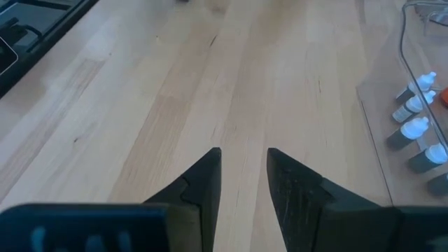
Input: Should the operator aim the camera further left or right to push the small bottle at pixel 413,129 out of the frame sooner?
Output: left
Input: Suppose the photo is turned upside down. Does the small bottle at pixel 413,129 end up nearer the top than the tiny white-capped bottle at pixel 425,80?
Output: yes
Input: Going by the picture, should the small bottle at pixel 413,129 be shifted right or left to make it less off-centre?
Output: left
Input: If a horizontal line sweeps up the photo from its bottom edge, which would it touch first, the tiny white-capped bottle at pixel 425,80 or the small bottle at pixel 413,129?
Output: the small bottle
